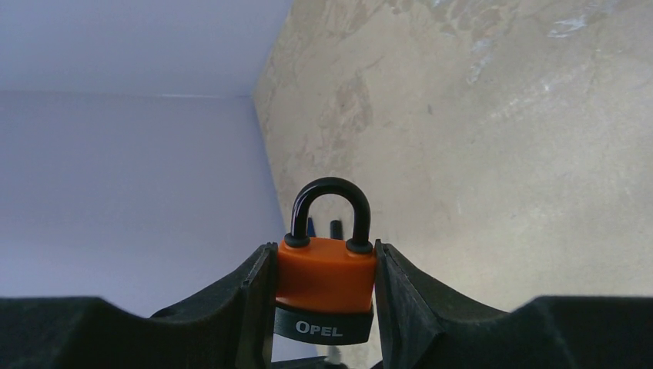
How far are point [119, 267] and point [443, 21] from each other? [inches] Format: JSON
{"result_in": 26.0}
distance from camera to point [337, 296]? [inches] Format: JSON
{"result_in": 5.4}
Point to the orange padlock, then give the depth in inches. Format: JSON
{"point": [326, 277], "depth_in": 5.2}
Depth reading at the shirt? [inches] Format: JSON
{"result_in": null}
